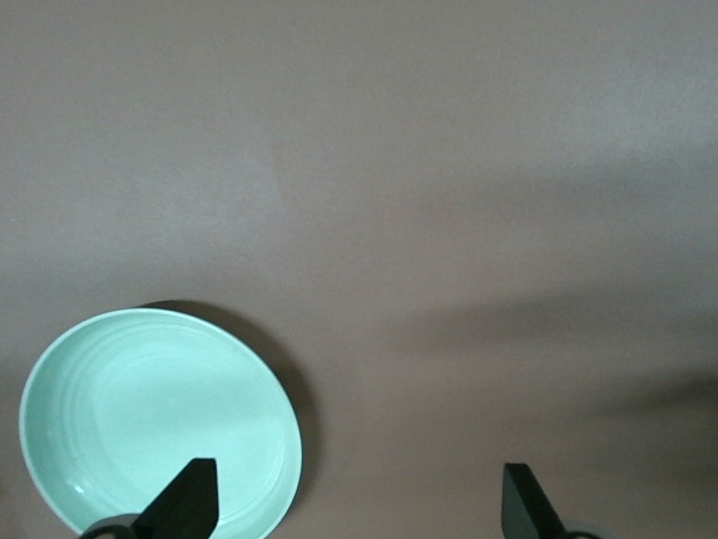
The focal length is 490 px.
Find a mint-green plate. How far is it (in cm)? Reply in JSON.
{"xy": [140, 391], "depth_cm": 35.1}
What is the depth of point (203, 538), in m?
0.141
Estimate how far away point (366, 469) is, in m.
0.362
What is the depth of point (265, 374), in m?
0.328
